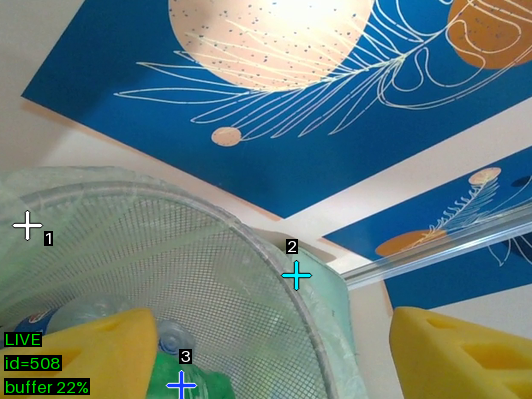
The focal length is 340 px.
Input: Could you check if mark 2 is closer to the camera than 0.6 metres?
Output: Yep
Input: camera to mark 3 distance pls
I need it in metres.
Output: About 0.21 metres.
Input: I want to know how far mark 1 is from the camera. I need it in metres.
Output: Around 0.14 metres.
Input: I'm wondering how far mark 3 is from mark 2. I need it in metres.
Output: approx 0.11 metres
